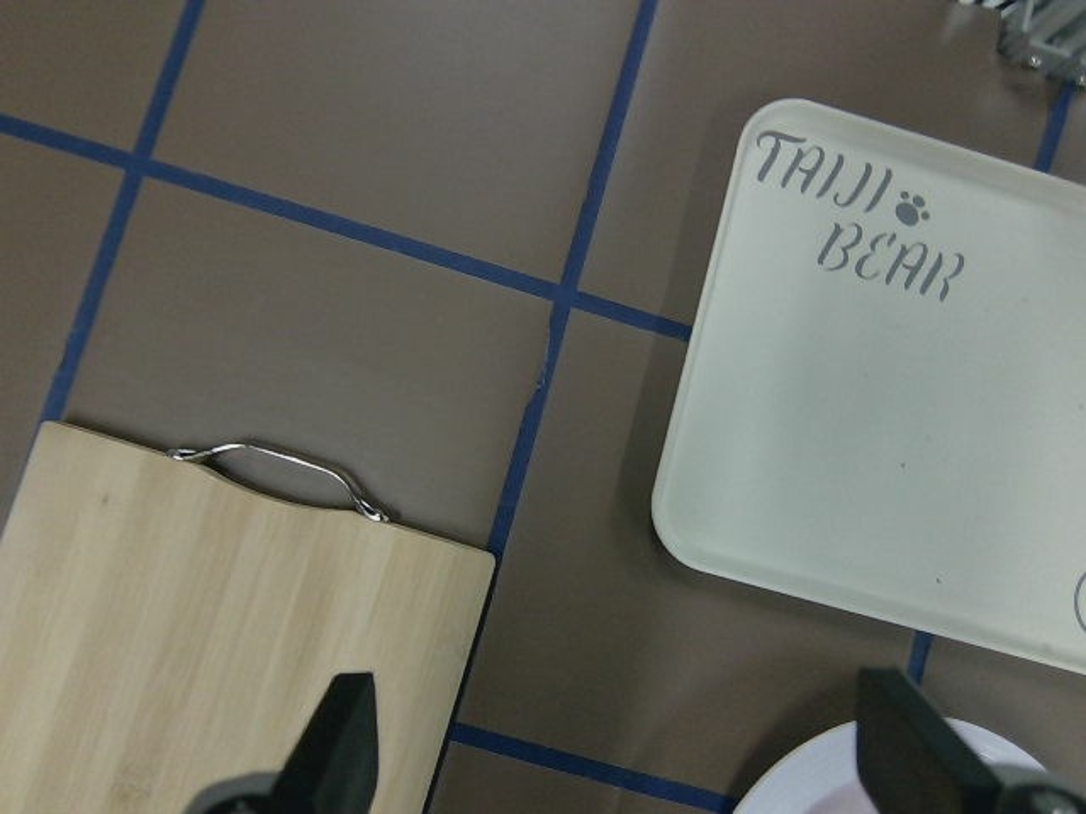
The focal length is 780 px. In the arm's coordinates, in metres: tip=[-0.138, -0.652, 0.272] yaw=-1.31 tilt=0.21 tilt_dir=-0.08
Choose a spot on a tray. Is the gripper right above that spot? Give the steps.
Tray: pixel (876, 445)
Going straight down, the gripper lands at: (537, 559)
Error right in the picture ≈ 0.189 m
Error up in the picture ≈ 0.060 m
Picture right, in the arm's axes = (cos(yaw), sin(yaw)) = (cos(-1.31), sin(-1.31)) = (0.258, -0.966)
Picture up, in the arm's axes = (-sin(yaw), cos(yaw)) = (0.966, 0.258)
Move = error right * picture right + error up * picture up = 0.189 * (0.258, -0.966) + 0.060 * (0.966, 0.258) = (0.107, -0.167) m
New position = tip + move = (-0.138, -0.652) + (0.107, -0.167) = (-0.031, -0.819) m
Length of the move = sqrt(0.107^2 + (-0.167)^2) = 0.198 m
Lined up (within 0.02 m)? 0.198 >= 0.02, so no
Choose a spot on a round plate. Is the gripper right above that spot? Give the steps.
Round plate: pixel (817, 780)
Going straight down, the gripper lands at: (537, 559)
Error right in the picture ≈ 0.139 m
Error up in the picture ≈ -0.111 m
Picture right, in the arm's axes = (cos(yaw), sin(yaw)) = (cos(-1.31), sin(-1.31)) = (0.258, -0.966)
Picture up, in the arm's axes = (-sin(yaw), cos(yaw)) = (0.966, 0.258)
Move = error right * picture right + error up * picture up = 0.139 * (0.258, -0.966) + (-0.111) * (0.966, 0.258) = (-0.071, -0.163) m
New position = tip + move = (-0.138, -0.652) + (-0.071, -0.163) = (-0.209, -0.815) m
Length of the move = sqrt((-0.071)^2 + (-0.163)^2) = 0.178 m
Lined up (within 0.02 m)? 0.178 >= 0.02, so no
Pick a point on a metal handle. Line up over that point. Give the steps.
Metal handle: pixel (194, 457)
Going straight down, the gripper lands at: (537, 559)
Error right in the picture ≈ -0.181 m
Error up in the picture ≈ 0.058 m
Picture right, in the arm's axes = (cos(yaw), sin(yaw)) = (cos(-1.31), sin(-1.31)) = (0.258, -0.966)
Picture up, in the arm's axes = (-sin(yaw), cos(yaw)) = (0.966, 0.258)
Move = error right * picture right + error up * picture up = -0.181 * (0.258, -0.966) + 0.058 * (0.966, 0.258) = (0.009, 0.190) m
New position = tip + move = (-0.138, -0.652) + (0.009, 0.190) = (-0.129, -0.462) m
Length of the move = sqrt(0.009^2 + 0.190^2) = 0.190 m
Lined up to begin with (within 0.02 m)? 0.190 >= 0.02, so no
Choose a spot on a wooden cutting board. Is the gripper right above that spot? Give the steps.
Wooden cutting board: pixel (182, 609)
Going straight down, the gripper lands at: (537, 559)
Error right in the picture ≈ -0.183 m
Error up in the picture ≈ -0.022 m
Picture right, in the arm's axes = (cos(yaw), sin(yaw)) = (cos(-1.31), sin(-1.31)) = (0.258, -0.966)
Picture up, in the arm's axes = (-sin(yaw), cos(yaw)) = (0.966, 0.258)
Move = error right * picture right + error up * picture up = -0.183 * (0.258, -0.966) + (-0.022) * (0.966, 0.258) = (-0.068, 0.171) m
New position = tip + move = (-0.138, -0.652) + (-0.068, 0.171) = (-0.206, -0.481) m
Length of the move = sqrt((-0.068)^2 + 0.171^2) = 0.184 m
Lined up (within 0.02 m)? 0.184 >= 0.02, so no
